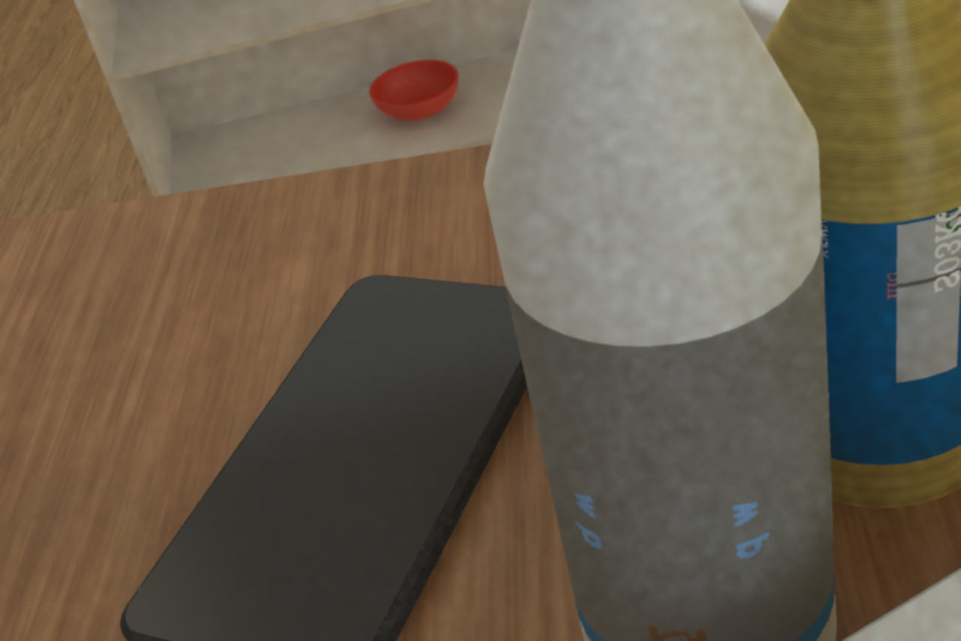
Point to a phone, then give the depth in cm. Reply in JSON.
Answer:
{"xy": [345, 474], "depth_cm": 36.3}

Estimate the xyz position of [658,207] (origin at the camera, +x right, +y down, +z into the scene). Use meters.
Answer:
(0.028, -0.017, 0.210)

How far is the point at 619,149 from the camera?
20.8 cm

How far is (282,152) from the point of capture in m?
1.47

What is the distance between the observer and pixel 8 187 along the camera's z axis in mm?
1900

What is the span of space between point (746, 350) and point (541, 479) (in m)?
0.14

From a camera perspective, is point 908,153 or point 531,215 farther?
point 908,153

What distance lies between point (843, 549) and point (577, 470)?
0.330 ft

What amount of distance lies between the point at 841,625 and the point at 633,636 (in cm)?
5.8

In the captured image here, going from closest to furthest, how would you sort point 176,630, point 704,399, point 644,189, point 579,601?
point 644,189 → point 704,399 → point 579,601 → point 176,630

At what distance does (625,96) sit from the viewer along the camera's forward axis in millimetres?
206

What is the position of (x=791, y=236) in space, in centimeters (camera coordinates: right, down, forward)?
(5.1, -1.4, 22.1)

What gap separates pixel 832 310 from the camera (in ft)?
0.97

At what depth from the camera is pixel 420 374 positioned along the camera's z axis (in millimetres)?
389

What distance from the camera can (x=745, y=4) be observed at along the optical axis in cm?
153.9

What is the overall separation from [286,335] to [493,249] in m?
0.07

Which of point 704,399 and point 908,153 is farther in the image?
point 908,153

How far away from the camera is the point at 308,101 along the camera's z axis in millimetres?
1553
